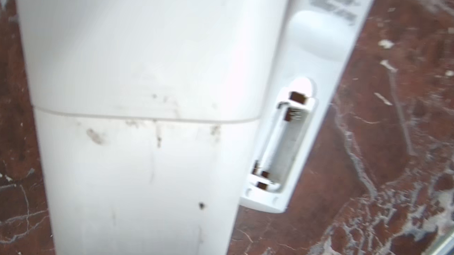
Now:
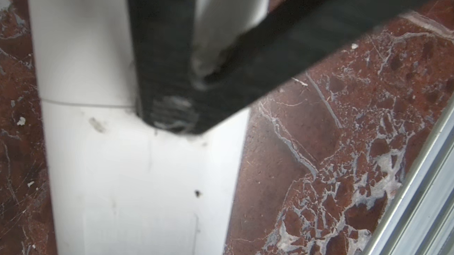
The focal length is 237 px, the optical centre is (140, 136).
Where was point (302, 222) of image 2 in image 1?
[348, 241]
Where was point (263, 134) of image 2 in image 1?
[333, 146]
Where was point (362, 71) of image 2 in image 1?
[450, 101]
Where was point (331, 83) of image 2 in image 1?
[415, 107]
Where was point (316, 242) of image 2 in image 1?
out of view
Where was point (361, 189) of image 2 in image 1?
[414, 220]
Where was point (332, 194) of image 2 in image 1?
[385, 219]
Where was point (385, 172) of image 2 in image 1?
[442, 208]
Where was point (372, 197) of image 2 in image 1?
[423, 230]
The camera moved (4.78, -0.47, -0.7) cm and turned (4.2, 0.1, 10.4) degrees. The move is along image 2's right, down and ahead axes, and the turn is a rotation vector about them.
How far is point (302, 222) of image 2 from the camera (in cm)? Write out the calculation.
Same point in image 1: (348, 241)
Lens distortion: small, but non-square pixels can throw off triangulation
Depth by eye ≈ 19.2 cm
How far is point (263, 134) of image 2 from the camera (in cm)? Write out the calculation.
Same point in image 1: (333, 146)
Lens distortion: small
Without the rotation = (333, 146) rotated by (-4.2, -0.1, -10.4) degrees = (333, 128)
Shift in x = 333 - 263 = 70 px
Pixels from centre = 333 - 140 = 193 px
Depth = (focal length * move right - pixels from centre * move ahead) / shift = (237 * 4.78 - 193 * (-0.7)) / 70 = (1132.86 - (-135.1)) / 70 = 1267.96 / 70 = 18.1 cm
